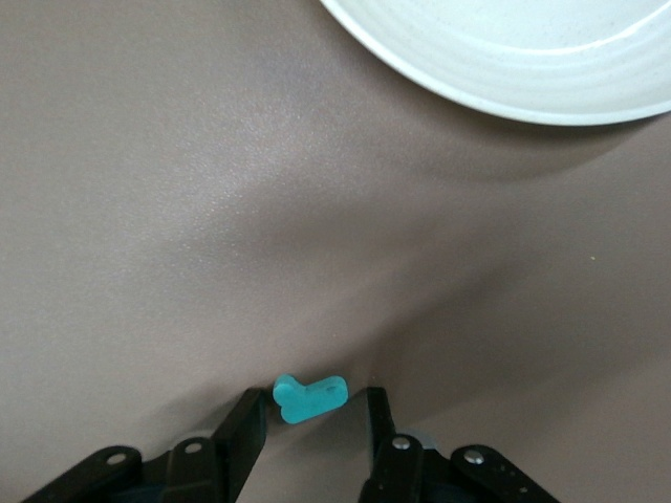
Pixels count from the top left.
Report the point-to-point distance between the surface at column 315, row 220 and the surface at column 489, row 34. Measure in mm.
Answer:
91 mm
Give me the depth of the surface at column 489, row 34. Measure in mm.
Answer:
143 mm
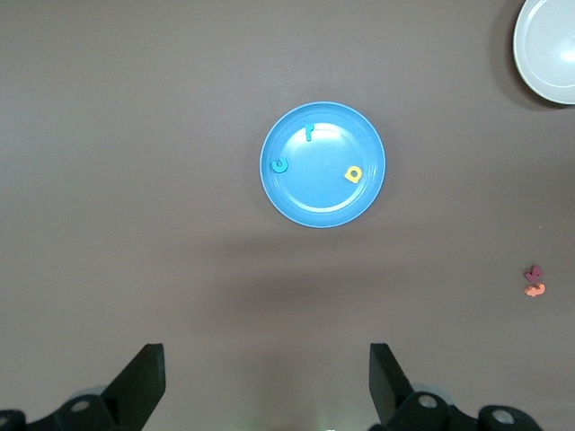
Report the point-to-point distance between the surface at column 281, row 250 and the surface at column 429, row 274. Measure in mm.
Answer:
261 mm
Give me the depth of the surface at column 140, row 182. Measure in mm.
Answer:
583 mm
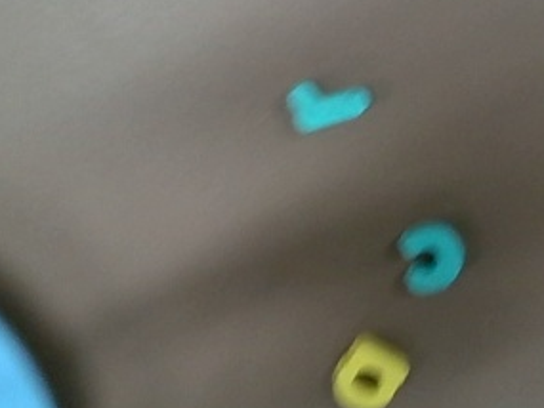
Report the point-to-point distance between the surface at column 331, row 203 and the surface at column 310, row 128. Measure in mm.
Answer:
31 mm
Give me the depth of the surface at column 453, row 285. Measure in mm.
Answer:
287 mm
